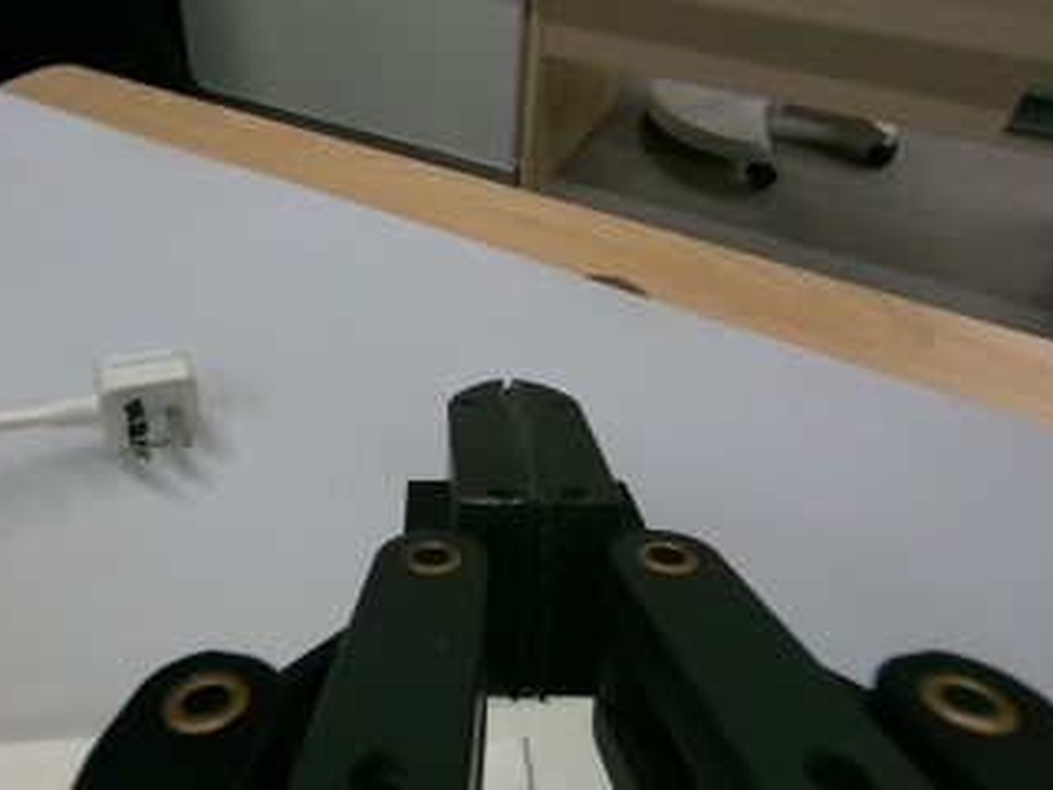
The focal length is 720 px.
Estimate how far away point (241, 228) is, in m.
0.397
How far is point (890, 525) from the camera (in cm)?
25.8
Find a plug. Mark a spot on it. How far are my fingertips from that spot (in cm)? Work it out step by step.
Where the fingertips would meet: at (502, 449), depth ≈ 11.2 cm
Plug: at (149, 396), depth ≈ 26.6 cm
Ahead = object depth - fingertip depth = 26.6 - 11.2 = 15.4 cm
Right of the fingertips ≈ -11.9 cm
Down from the fingertips ≈ -0.8 cm
Straight-line distance = √(ahead² + right² + down²) = √(15.4² + (-11.9)² + (-0.8)²) = 19.5 cm
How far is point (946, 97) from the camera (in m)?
1.088
